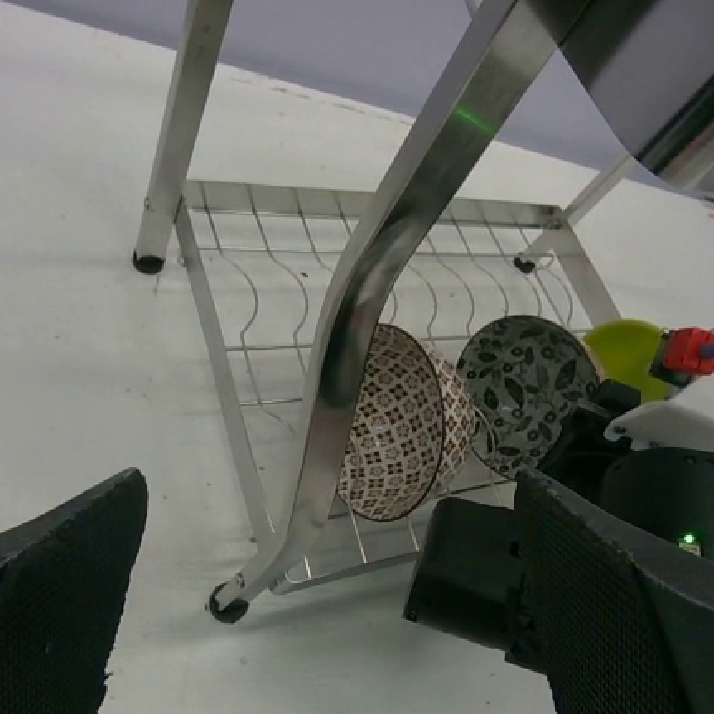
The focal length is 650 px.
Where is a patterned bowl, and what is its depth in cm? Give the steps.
Position in the image: (393, 454)
Edges: (378, 520), (419, 342)
Size in pixels = √((419 − 378)² + (520 − 342)²) = 183 px
Real size ≈ 10.7 cm
Distance = focal length × real size ÷ size in pixels = 650 × 10.7 ÷ 183 = 38.0 cm
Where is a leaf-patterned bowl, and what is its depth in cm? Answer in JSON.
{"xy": [525, 371], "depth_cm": 46.0}
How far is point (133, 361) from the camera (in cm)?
44.3
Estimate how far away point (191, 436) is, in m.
0.43
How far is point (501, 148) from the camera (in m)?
0.75
